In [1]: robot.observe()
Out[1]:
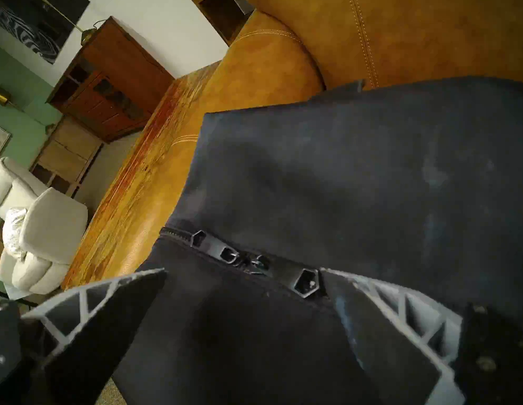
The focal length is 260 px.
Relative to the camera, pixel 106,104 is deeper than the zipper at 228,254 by 220 centimetres.
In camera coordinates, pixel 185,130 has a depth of 46 centimetres.
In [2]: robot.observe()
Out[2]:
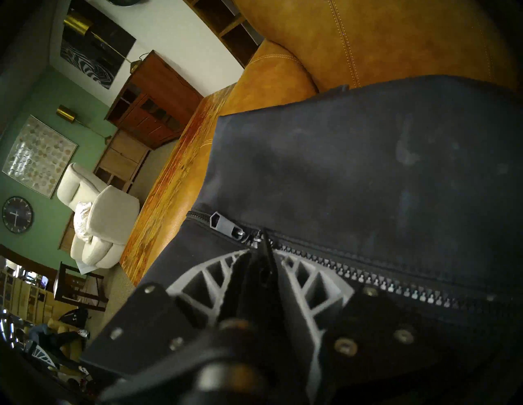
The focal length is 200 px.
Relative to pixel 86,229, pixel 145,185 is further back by 113 centimetres.
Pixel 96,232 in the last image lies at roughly 172 centimetres from the camera.
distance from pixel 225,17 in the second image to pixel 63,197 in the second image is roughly 258 centimetres
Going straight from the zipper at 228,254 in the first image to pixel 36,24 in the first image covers 346 centimetres.
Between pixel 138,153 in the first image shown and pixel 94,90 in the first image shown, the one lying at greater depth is pixel 94,90 in the first image shown.
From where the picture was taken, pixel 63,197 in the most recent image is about 199 centimetres away.
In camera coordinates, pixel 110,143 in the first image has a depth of 319 centimetres.
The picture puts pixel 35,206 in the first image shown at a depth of 174 centimetres.
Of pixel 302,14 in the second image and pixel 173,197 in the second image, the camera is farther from pixel 173,197 in the second image.
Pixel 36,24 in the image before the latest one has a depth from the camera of 195 centimetres.
